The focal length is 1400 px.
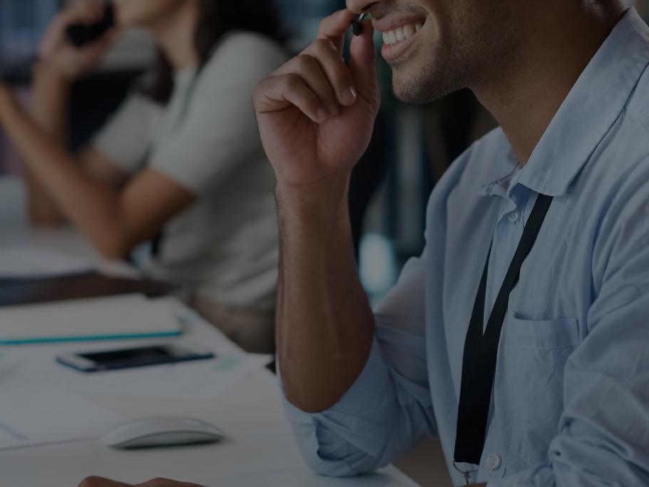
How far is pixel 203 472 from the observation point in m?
1.35

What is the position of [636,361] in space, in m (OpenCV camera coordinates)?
(0.22, 0.08, 0.99)

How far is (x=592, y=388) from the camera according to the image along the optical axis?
100 centimetres

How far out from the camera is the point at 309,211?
1420 millimetres

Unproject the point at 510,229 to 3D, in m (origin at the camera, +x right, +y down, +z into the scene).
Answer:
(0.17, -0.01, 1.26)

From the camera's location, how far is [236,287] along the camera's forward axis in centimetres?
259

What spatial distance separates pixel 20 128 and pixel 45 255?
272 millimetres

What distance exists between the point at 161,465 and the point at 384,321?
0.89ft

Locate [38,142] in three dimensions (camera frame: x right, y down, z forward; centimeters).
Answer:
(-52, -18, 253)

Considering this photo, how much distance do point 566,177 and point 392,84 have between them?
19cm

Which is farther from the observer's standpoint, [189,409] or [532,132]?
[189,409]

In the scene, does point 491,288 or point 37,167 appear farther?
point 37,167

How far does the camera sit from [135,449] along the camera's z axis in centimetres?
141

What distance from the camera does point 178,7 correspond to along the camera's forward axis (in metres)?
2.72

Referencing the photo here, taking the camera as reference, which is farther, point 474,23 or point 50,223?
point 50,223

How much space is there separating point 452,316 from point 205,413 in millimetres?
334

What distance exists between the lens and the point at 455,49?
4.07ft

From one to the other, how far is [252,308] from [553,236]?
1.42 meters

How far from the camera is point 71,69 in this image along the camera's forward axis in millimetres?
3014

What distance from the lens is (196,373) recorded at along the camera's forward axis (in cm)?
171

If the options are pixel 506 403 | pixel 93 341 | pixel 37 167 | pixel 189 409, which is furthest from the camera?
pixel 37 167

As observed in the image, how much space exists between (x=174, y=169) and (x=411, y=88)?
129 centimetres

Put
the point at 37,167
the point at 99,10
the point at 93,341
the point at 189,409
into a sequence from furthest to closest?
1. the point at 99,10
2. the point at 37,167
3. the point at 93,341
4. the point at 189,409
